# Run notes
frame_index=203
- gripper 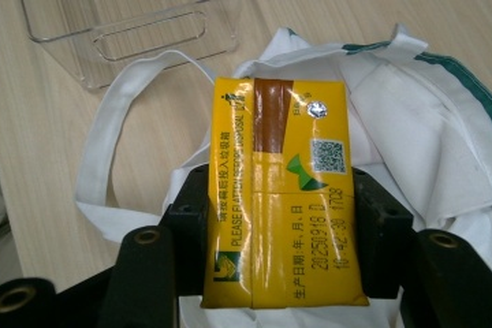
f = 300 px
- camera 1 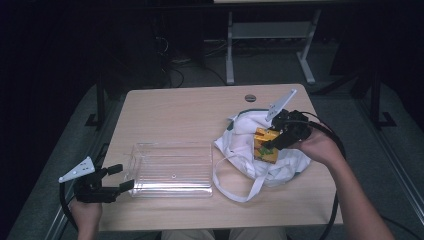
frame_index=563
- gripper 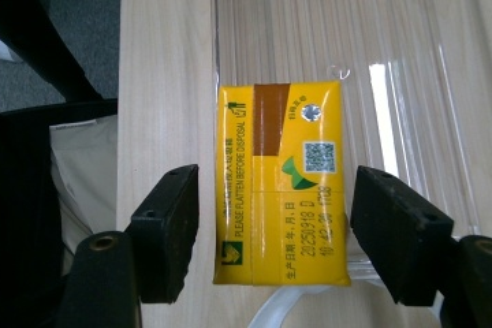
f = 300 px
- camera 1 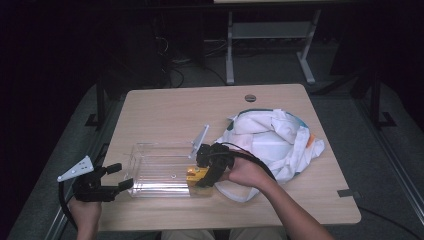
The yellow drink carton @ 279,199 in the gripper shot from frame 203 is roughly 0.040 metres across.
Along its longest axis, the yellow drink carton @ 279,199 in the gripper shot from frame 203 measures 0.061 metres.
